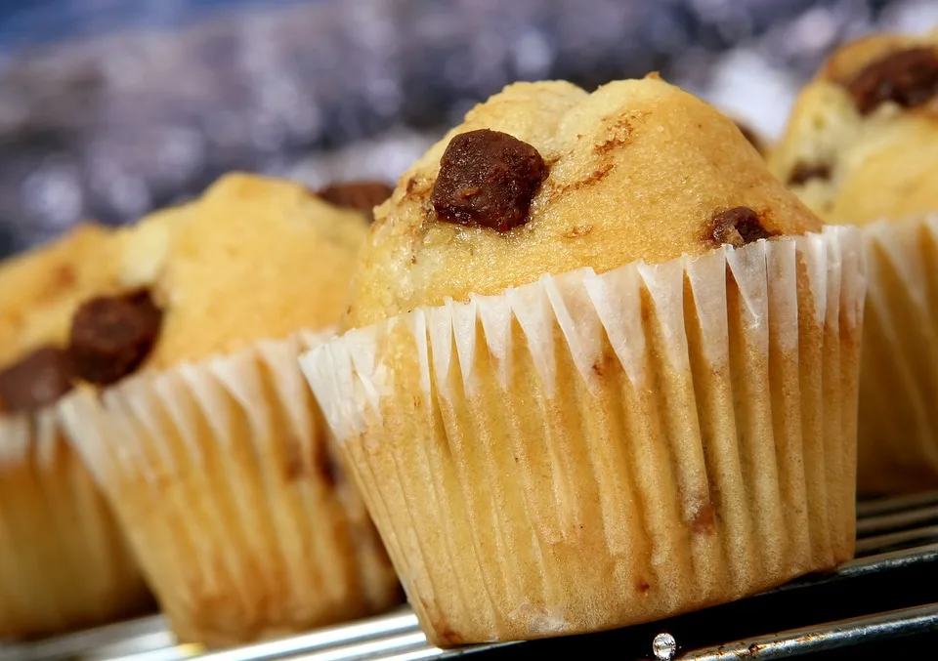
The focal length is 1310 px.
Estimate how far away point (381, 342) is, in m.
0.154
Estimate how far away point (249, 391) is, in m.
0.188
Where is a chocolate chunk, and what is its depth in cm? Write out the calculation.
Position in the image: (488, 180)
Edge pixels: (430, 197), (544, 164)
Apparent size = √((544 - 430)² + (197 - 164)²) = 119 px
Actual size ≈ 1.4 cm
Distance = focal length · actual size / apparent size = 1310 · 1.4 / 119 = 15.4 cm
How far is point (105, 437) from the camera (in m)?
0.192
